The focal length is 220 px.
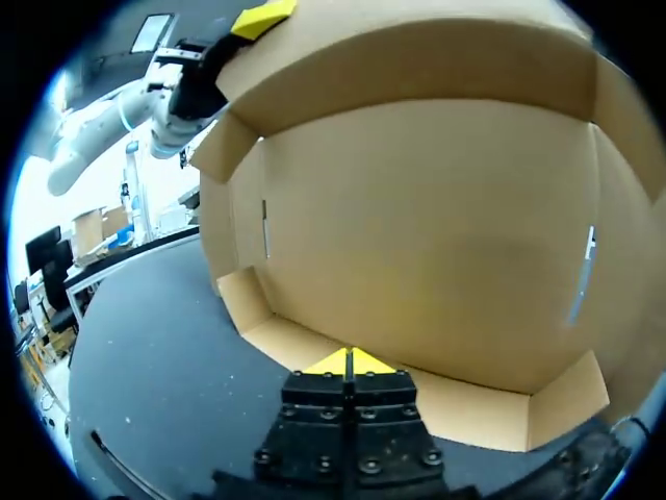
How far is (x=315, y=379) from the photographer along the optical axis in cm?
7.9

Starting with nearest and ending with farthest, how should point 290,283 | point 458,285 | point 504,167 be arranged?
point 504,167 < point 458,285 < point 290,283

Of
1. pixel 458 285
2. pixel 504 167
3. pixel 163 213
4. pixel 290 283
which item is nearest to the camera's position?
pixel 504 167

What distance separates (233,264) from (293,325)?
0.09 meters

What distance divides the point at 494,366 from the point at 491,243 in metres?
0.06

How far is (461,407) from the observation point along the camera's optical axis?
8.0cm

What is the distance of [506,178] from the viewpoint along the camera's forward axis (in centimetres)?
6.7

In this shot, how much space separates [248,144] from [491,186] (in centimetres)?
15.4

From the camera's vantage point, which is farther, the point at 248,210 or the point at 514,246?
the point at 248,210

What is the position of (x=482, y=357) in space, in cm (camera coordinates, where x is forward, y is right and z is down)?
(8.6, 6.6, 4.5)

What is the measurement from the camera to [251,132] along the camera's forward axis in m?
0.12

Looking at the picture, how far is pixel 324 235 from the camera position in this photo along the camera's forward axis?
0.12 m

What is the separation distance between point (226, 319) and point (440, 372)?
16.7 cm

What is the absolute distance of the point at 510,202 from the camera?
0.07 m

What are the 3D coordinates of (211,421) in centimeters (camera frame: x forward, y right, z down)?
(7.3, -6.8, 7.8)

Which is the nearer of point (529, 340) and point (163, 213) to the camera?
point (529, 340)

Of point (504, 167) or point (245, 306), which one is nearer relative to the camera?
point (504, 167)

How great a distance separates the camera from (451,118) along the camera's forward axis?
7.2 cm

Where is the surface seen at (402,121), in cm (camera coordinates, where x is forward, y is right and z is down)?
(8.4, 2.6, -6.9)

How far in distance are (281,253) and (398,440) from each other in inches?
5.15

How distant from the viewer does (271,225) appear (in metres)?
0.15

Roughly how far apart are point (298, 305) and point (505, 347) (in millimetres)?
131

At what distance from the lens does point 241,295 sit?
6.11 inches
